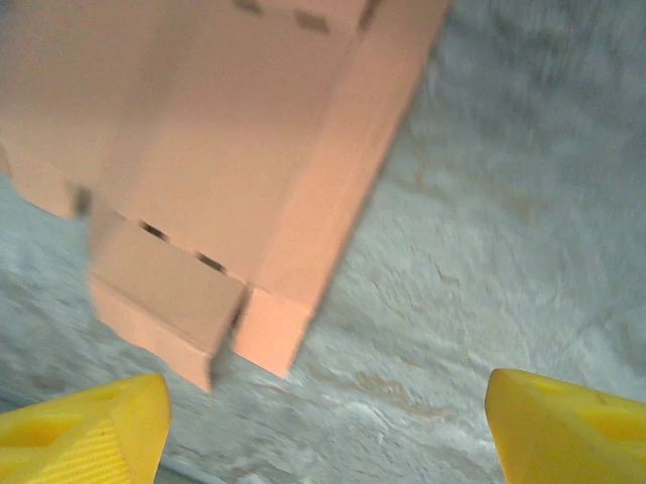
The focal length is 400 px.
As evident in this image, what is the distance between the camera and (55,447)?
0.061 meters

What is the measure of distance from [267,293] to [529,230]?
0.444 feet

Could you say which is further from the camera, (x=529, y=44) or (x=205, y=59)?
(x=205, y=59)

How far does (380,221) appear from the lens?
0.689 ft

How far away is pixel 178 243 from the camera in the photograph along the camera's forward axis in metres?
0.233

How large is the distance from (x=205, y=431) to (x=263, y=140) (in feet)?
0.585

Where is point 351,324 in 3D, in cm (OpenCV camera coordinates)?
(1.5, 4.4, 21.3)

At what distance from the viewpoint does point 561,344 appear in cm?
17.9

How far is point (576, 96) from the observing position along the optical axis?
0.181 m

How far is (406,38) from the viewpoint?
205 mm

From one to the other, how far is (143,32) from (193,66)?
57 millimetres

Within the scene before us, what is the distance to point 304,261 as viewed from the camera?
212 millimetres

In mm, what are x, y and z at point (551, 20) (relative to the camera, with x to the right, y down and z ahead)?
(108, -106, 186)

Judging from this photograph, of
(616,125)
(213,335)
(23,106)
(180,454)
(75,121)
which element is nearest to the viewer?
(616,125)

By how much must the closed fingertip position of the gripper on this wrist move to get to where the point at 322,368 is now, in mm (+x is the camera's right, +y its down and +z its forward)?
(-2, 34, 124)

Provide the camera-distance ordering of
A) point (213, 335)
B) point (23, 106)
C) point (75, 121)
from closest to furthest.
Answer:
point (213, 335), point (75, 121), point (23, 106)

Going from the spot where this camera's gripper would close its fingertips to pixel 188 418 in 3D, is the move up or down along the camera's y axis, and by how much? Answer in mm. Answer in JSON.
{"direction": "down", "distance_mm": 75}

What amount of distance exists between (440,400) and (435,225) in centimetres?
8.8

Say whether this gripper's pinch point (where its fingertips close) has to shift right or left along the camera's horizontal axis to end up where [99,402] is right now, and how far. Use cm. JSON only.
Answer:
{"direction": "left", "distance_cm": 4.5}

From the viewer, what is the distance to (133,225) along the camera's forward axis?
0.799 ft

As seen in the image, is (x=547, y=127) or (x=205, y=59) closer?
(x=547, y=127)

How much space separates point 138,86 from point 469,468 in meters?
0.298

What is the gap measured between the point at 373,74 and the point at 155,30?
0.153 m

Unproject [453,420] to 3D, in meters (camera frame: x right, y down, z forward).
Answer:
(0.064, 0.088, 0.193)

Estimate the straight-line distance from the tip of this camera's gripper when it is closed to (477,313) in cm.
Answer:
12.3

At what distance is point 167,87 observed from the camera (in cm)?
24.6

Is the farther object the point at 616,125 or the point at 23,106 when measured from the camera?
the point at 23,106
